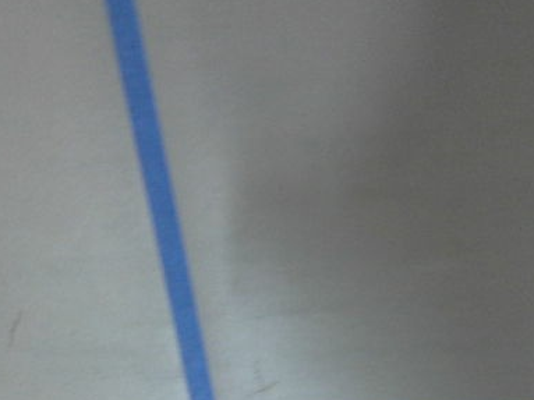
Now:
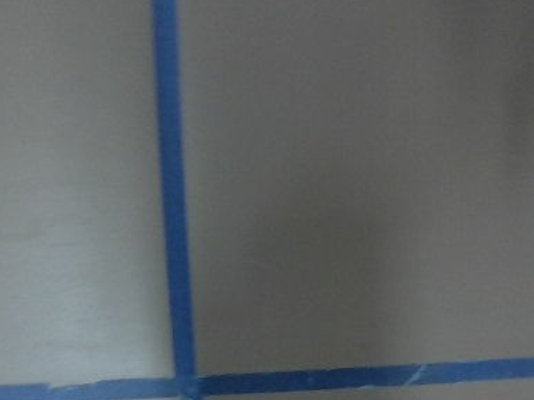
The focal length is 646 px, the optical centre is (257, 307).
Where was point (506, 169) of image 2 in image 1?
out of view
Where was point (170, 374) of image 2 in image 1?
out of view
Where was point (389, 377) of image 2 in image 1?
out of view
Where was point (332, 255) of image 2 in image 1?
out of view
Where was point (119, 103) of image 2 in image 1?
out of view
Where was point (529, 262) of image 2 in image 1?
out of view
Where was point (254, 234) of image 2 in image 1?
out of view
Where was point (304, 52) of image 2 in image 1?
out of view
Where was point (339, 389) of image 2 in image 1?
out of view
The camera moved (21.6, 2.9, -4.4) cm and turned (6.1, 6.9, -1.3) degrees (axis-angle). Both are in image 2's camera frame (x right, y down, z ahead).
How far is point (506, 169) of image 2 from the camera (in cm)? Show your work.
In image 1: out of view, so can't triangulate
Estimated depth: about 27.4 cm
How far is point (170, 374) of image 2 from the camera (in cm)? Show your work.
In image 1: out of view, so can't triangulate
Estimated depth: about 29.5 cm
